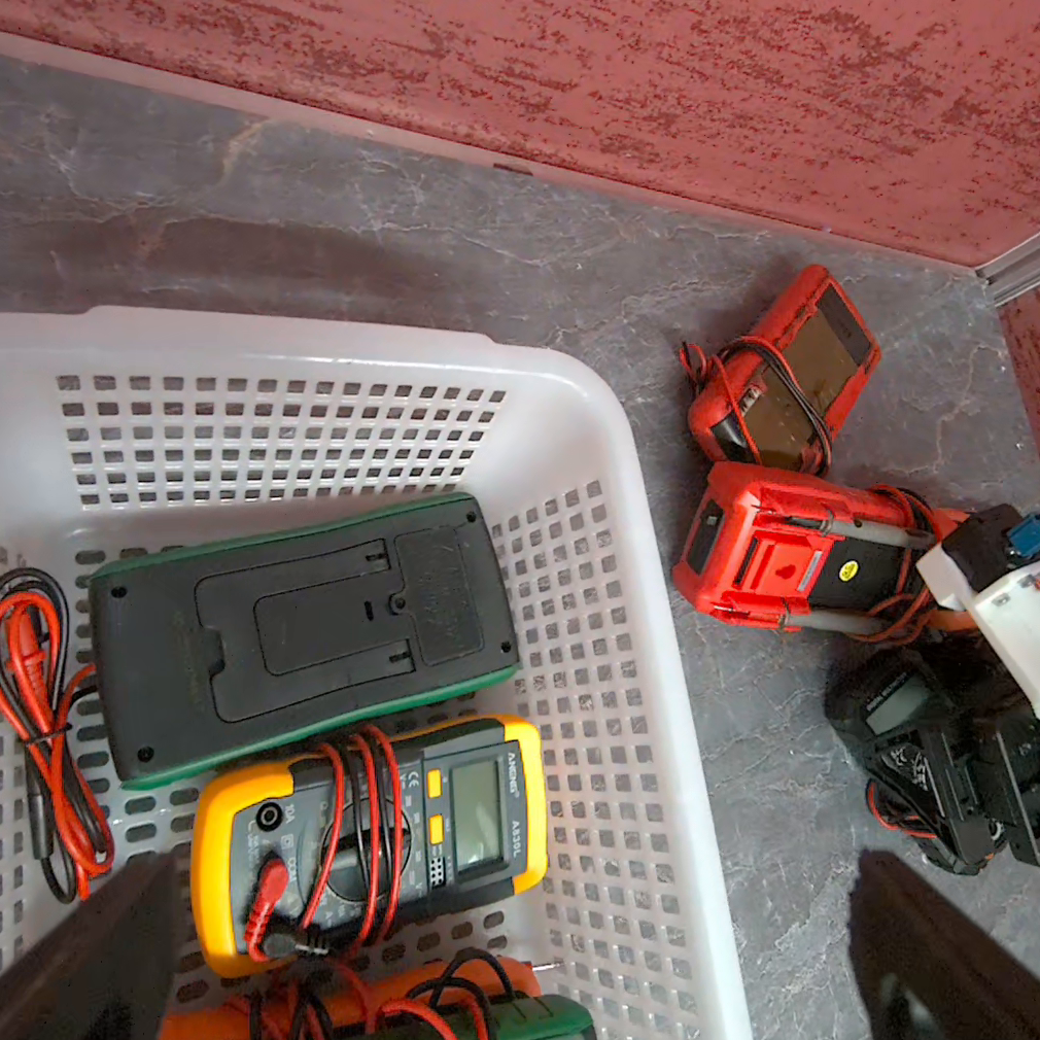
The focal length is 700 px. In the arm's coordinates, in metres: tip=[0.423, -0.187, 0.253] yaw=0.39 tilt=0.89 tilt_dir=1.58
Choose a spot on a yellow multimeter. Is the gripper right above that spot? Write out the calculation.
Yellow multimeter: pixel (472, 766)
Going straight down, the gripper lands at: (295, 810)
Offset right in the picture: about 0.072 m
Offset up in the picture: about 0.014 m
Picture right, in the arm's axes = (cos(yaw), sin(yaw)) = (cos(0.39), sin(0.39)) = (0.925, 0.380)
Picture up, in the arm's axes = (-sin(yaw), cos(yaw)) = (-0.380, 0.925)
Move = offset right * picture right + offset up * picture up = 0.072 * (0.925, 0.380) + 0.014 * (-0.380, 0.925) = (0.061, 0.040) m
Goal = tip + move = (0.423, -0.187) + (0.061, 0.040) = (0.484, -0.147) m
Length of the move = sqrt(0.061^2 + 0.040^2) = 0.073 m
Lined up (within 0.02 m)? 0.073 >= 0.02, so no
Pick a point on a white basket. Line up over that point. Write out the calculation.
White basket: pixel (46, 440)
Going straight down, the gripper lands at: (295, 810)
Offset right in the picture: about -0.097 m
Offset up in the picture: about 0.116 m
Picture right, in the arm's axes = (cos(yaw), sin(yaw)) = (cos(0.39), sin(0.39)) = (0.925, 0.380)
Picture up, in the arm's axes = (-sin(yaw), cos(yaw)) = (-0.380, 0.925)
Move = offset right * picture right + offset up * picture up = -0.097 * (0.925, 0.380) + 0.116 * (-0.380, 0.925) = (-0.134, 0.070) m
Goal = tip + move = (0.423, -0.187) + (-0.134, 0.070) = (0.289, -0.117) m
Length of the move = sqrt((-0.134)^2 + 0.070^2) = 0.151 m
Lined up before the move (within 0.02 m)? 0.151 >= 0.02, so no
